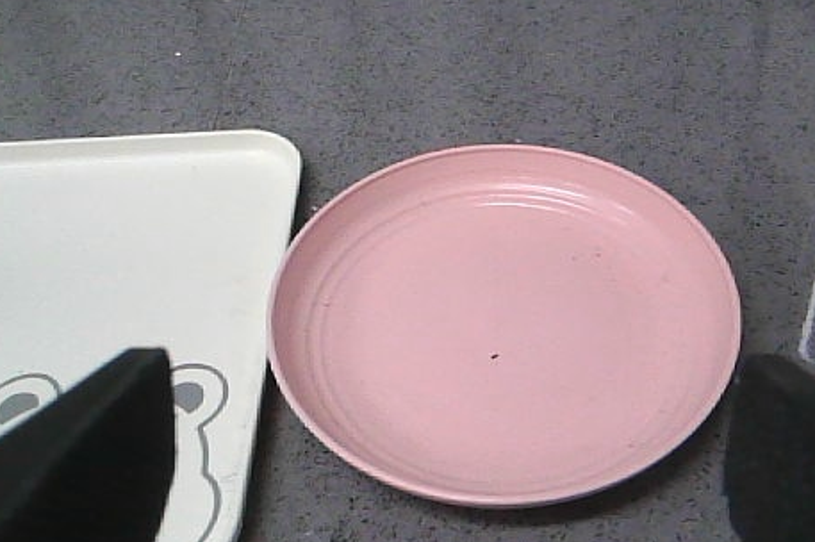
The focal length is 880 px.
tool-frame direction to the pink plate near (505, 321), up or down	down
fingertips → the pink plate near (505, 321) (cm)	27.0
